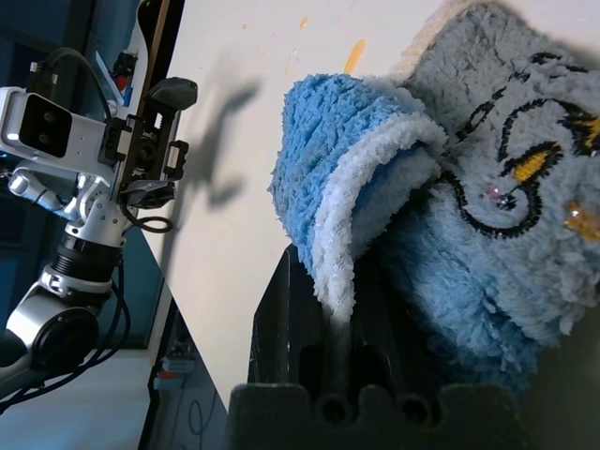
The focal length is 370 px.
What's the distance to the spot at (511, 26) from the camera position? About 0.111 meters.
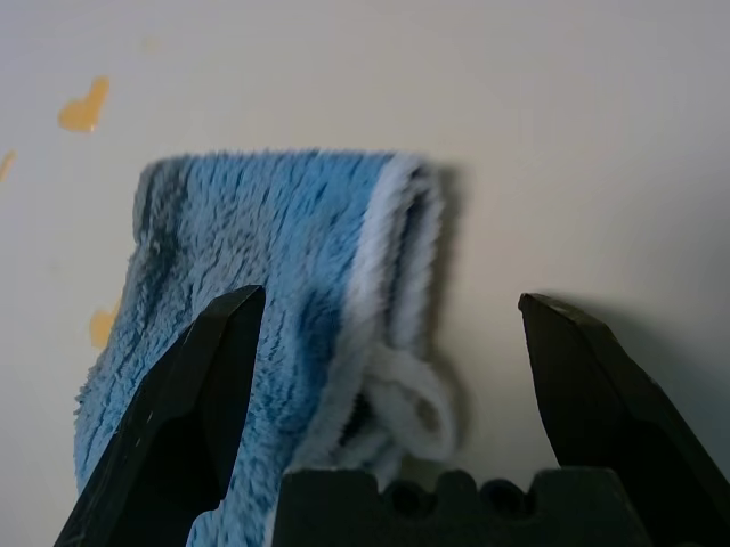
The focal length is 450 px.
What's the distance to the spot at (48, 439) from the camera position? About 0.225 meters.
